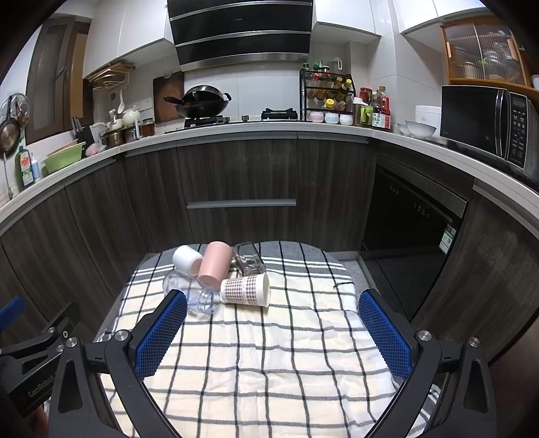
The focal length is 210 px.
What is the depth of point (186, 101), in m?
0.89
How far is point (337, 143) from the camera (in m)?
0.89
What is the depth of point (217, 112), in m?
1.06
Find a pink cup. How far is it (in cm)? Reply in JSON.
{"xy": [218, 256], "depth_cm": 47.7}
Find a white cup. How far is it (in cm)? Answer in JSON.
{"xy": [186, 259], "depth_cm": 47.8}
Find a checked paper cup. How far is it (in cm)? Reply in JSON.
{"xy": [251, 289], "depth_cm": 39.4}
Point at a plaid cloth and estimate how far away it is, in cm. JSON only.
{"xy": [298, 367], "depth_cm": 29.9}
